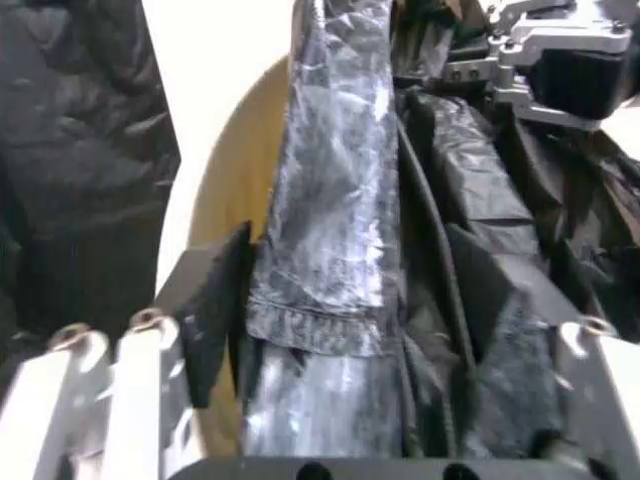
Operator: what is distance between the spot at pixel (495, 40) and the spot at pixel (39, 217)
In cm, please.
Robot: 35.8 cm.
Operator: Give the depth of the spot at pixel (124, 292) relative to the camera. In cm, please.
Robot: 32.4 cm.
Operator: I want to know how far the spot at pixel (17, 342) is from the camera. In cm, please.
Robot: 29.2 cm.
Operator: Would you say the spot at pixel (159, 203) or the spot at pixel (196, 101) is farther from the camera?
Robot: The spot at pixel (196, 101).
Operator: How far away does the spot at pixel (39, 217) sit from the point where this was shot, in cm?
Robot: 26.9 cm.
